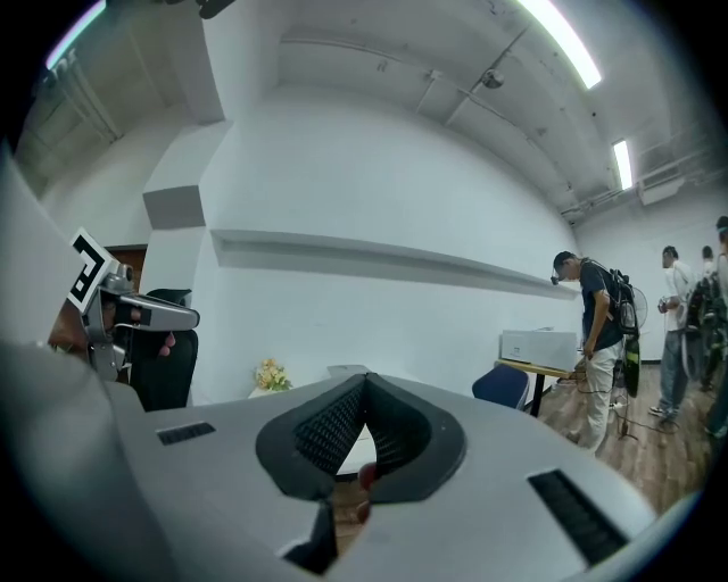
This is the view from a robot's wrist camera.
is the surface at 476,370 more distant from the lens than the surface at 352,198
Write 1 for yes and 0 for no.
1
